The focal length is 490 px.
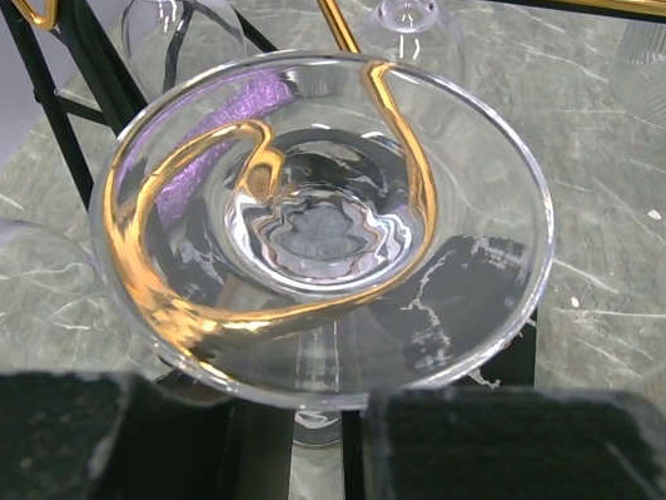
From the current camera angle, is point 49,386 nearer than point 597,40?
Yes

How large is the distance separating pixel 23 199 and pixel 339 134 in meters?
0.493

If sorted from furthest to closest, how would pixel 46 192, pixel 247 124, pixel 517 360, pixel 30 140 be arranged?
pixel 30 140 > pixel 46 192 > pixel 517 360 > pixel 247 124

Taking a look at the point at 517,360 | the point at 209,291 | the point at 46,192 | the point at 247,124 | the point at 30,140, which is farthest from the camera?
the point at 30,140

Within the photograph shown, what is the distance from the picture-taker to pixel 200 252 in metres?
0.098

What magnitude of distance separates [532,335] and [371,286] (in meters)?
0.276

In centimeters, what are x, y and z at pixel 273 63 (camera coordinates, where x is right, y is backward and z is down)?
(-1.4, -11.4, -4.4)

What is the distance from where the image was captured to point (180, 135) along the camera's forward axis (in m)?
0.106

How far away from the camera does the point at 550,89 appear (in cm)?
47.0

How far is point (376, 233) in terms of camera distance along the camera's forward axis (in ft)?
0.348

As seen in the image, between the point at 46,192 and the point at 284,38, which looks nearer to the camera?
the point at 46,192

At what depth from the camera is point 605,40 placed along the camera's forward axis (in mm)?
494

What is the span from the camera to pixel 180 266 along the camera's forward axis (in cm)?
9.4

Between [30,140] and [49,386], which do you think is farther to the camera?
[30,140]

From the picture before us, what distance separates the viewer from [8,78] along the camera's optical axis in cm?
52.5

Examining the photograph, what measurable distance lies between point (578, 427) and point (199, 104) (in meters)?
0.099

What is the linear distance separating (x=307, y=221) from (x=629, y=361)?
31.1 cm

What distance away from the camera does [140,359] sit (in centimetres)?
38.2

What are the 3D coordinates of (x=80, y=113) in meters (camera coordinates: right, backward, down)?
(-0.199, -0.385, -0.108)

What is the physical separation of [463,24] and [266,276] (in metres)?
0.540

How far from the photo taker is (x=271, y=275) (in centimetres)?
9.8

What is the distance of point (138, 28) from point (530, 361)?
1.102ft

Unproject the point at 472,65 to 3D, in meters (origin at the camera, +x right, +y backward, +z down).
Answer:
(0.146, -0.503, -0.192)
